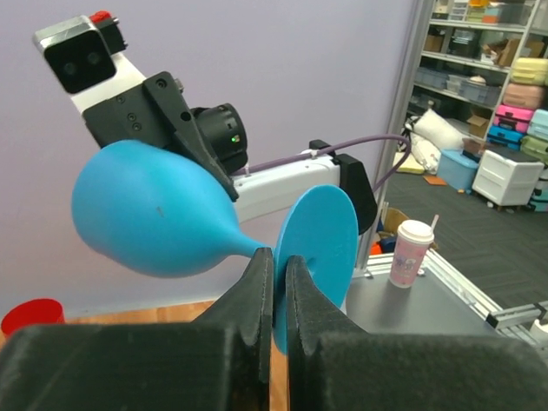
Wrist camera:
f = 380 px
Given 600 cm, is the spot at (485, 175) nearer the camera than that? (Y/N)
Y
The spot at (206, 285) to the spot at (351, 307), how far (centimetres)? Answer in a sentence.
The Euclidean distance from the spot at (206, 285) to the spot at (351, 307) measures 36 cm.
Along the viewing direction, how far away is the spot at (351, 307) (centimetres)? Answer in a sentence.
The spot at (351, 307) appears at a camera distance of 91 cm.
